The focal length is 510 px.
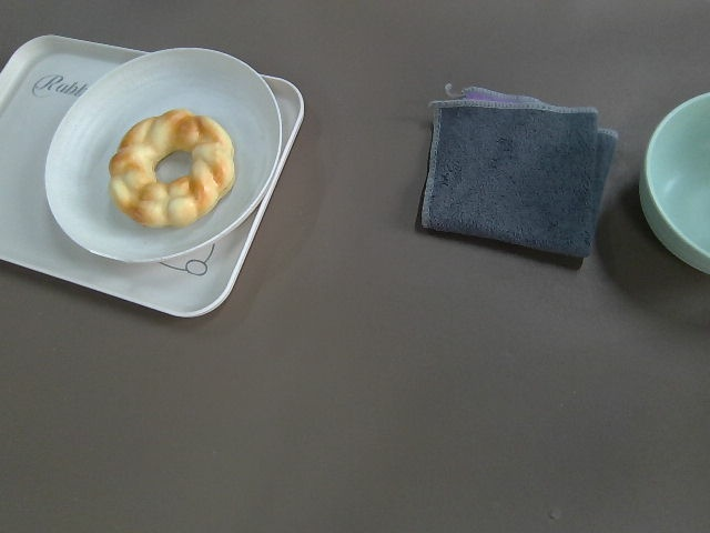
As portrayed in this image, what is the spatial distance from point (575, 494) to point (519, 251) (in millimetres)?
165

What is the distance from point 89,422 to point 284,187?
22.9 cm

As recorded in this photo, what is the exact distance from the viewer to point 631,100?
0.41 metres

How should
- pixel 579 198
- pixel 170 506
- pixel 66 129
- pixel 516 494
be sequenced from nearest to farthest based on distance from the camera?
pixel 516 494, pixel 170 506, pixel 579 198, pixel 66 129

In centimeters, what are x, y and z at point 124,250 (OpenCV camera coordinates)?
(-18.3, -1.1, 40.6)

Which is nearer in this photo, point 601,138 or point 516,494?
point 516,494

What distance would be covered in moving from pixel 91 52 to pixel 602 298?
50.4cm

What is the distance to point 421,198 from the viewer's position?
40.3cm

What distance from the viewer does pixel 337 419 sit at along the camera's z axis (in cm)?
35.2

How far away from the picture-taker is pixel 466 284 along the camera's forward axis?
0.37 meters

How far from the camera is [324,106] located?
0.44 m

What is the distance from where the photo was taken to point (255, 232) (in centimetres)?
40.9

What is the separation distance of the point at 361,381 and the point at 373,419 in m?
0.03

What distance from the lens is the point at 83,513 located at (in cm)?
35.0

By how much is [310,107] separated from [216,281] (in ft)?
0.56

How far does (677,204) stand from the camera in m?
0.37

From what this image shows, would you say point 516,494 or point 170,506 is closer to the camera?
point 516,494

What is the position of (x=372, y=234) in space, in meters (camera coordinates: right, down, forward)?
(0.012, -0.023, 0.397)

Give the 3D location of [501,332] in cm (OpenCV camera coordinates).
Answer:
(10.2, 4.7, 35.9)

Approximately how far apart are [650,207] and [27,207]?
493 millimetres

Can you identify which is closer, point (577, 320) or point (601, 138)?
point (577, 320)

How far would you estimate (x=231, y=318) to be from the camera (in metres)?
0.39

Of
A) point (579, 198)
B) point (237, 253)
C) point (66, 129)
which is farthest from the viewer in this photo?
point (66, 129)
